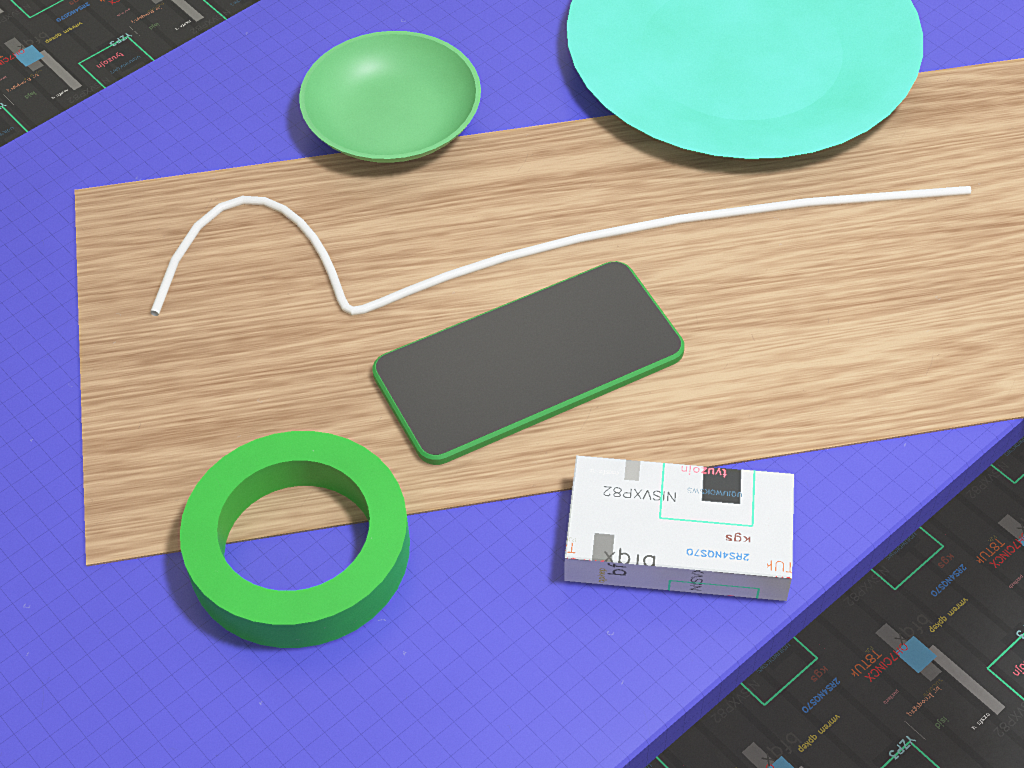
depth offset the bowl at (390, 96) relative to the box at (681, 528):
21.1 cm
point (947, 715) distance from lens:
168.8 cm
point (309, 764) depth (from camera):
79.4 cm
the box at (681, 528) → point (182, 756) length:
26.4 cm
point (458, 425) z-depth:
89.5 cm
